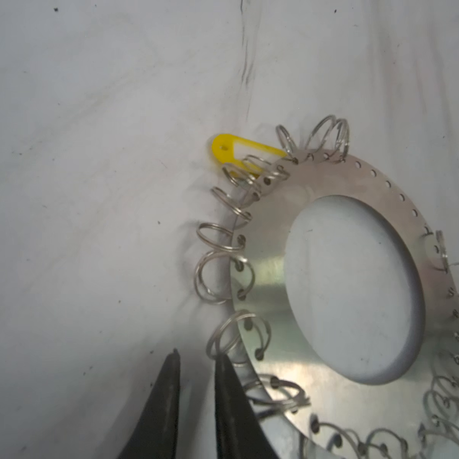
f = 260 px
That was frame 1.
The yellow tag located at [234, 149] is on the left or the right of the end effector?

right

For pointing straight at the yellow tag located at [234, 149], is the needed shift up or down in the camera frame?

up

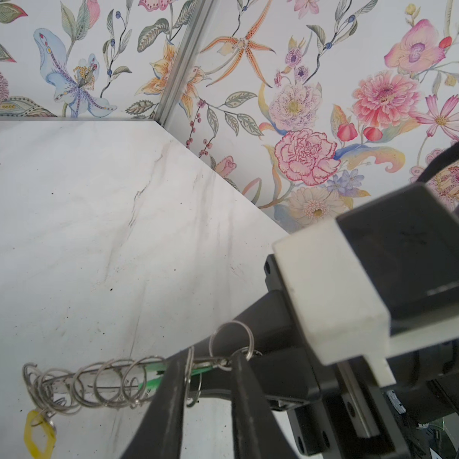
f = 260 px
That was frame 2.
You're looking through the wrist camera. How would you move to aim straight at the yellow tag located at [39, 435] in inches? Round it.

5 inches left, then 5 inches down

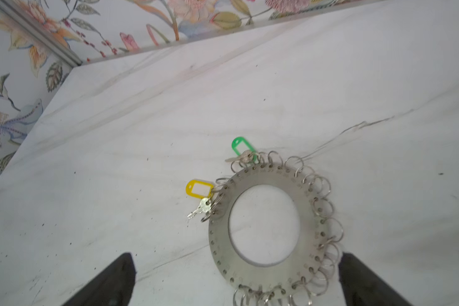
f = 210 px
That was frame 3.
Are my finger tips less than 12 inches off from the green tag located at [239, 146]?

yes

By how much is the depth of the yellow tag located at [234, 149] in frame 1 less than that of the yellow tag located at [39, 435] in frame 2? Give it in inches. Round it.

2 inches

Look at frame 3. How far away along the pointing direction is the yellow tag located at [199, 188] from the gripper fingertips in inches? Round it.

7 inches

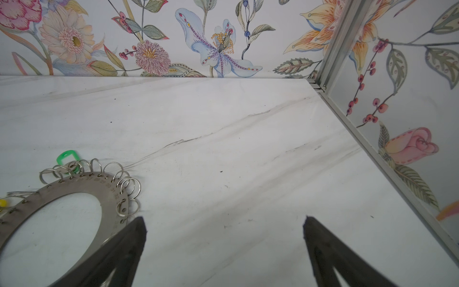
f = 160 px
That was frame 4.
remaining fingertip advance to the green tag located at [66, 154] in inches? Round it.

5 inches

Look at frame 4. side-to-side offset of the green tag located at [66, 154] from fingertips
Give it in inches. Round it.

9 inches left

